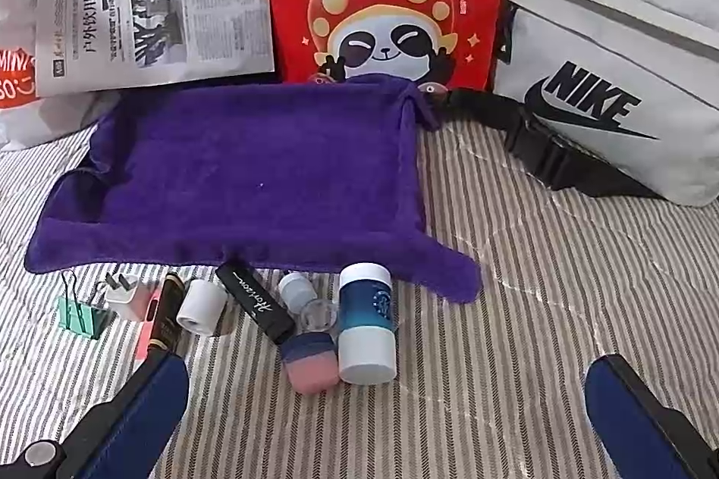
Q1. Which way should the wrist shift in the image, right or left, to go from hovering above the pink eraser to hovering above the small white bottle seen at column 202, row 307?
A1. Left

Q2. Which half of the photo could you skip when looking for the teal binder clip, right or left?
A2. Right

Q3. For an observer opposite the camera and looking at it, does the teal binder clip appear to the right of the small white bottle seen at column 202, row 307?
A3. Yes

